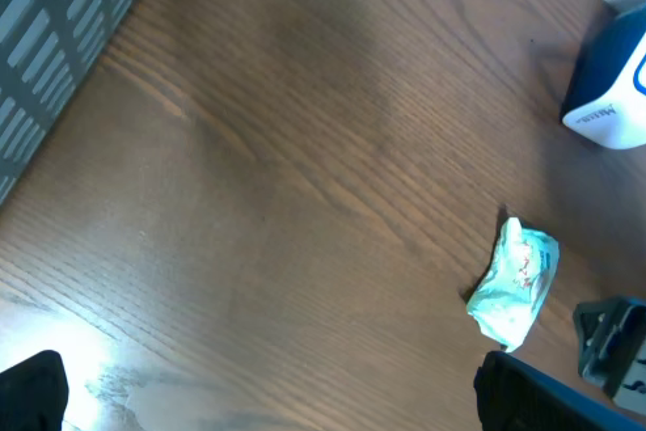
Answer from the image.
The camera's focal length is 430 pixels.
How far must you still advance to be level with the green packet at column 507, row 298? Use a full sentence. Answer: The axial distance from the jaws to the green packet at column 507, row 298 is 27.7 cm.
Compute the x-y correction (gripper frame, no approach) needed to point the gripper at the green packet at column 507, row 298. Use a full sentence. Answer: The sideways and vertical offset from the gripper's axis to the green packet at column 507, row 298 is 23.9 cm to the right and 17.7 cm down.
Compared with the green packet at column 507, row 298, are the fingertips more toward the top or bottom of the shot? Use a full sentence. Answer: The fingertips are closer to the bottom edge than the green packet at column 507, row 298.
